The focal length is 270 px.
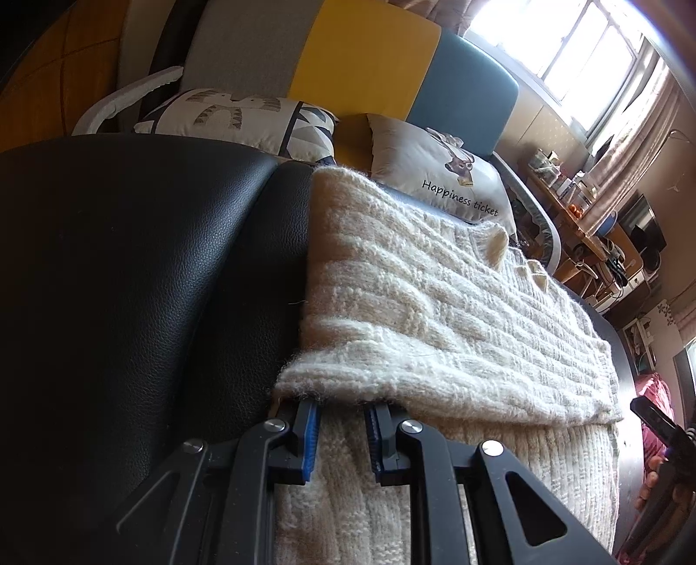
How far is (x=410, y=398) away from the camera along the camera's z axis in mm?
98

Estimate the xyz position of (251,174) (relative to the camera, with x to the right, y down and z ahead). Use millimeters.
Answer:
(-83, -118, 215)

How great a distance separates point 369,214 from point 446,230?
0.105m

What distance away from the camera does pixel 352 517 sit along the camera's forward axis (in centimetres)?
8.4

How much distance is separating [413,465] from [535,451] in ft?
0.465

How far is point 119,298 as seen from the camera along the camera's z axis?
0.383ft

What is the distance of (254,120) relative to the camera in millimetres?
461

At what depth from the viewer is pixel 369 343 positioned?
0.366 feet

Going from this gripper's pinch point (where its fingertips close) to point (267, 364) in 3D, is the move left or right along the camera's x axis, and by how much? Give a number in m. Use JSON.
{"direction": "left", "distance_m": 0.037}

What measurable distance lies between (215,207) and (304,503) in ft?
0.647

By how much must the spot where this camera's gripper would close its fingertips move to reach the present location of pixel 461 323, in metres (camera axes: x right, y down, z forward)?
(0.070, -0.023, 0.015)

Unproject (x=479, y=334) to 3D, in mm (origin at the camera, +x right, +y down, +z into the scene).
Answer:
(83, 18, 147)

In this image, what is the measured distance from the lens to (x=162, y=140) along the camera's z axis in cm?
20.8

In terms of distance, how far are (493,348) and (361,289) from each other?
9.4 centimetres

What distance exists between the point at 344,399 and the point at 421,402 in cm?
3.2

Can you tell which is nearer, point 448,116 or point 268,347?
point 268,347

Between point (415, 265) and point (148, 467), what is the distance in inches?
7.04

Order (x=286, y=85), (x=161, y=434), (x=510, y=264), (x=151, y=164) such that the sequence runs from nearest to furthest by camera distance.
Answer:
(x=161, y=434)
(x=151, y=164)
(x=510, y=264)
(x=286, y=85)

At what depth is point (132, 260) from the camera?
13.2cm

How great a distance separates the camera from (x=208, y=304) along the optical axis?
14.1 cm

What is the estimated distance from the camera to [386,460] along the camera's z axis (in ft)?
0.237

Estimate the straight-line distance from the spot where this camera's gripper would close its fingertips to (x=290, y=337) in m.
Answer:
0.034

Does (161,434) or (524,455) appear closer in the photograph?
(161,434)

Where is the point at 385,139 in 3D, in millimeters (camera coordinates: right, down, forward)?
(118, -446, 622)

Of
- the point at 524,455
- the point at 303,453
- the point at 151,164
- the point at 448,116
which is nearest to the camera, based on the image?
the point at 303,453

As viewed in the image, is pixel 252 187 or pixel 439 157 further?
pixel 439 157

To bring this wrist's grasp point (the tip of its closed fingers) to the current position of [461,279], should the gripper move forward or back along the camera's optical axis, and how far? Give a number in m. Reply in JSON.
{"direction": "forward", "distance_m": 0.038}
